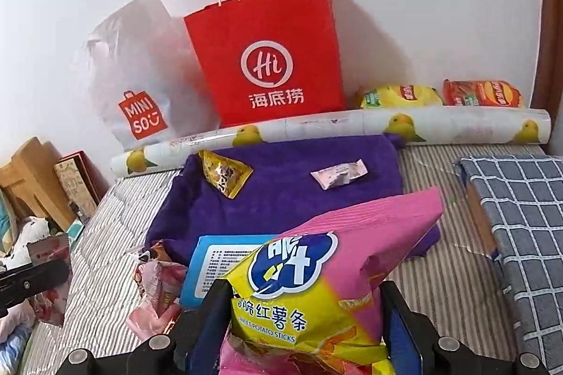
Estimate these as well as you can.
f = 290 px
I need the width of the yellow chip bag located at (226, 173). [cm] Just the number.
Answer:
5.0
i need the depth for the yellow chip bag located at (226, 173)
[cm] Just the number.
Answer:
44.3
